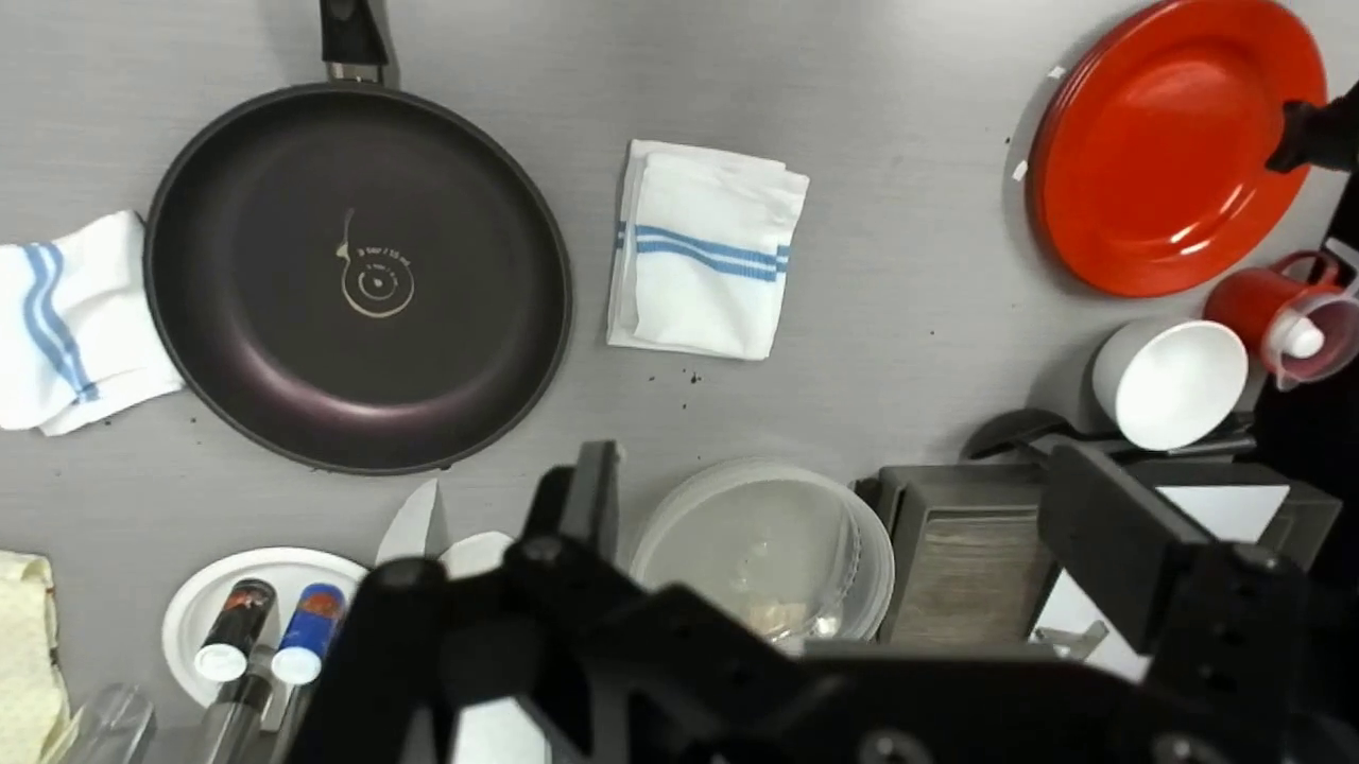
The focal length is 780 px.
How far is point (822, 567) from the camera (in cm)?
79.8
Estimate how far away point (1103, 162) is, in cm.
68.1
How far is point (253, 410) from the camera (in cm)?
63.8
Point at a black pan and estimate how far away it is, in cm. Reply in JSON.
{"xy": [362, 266], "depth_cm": 64.1}
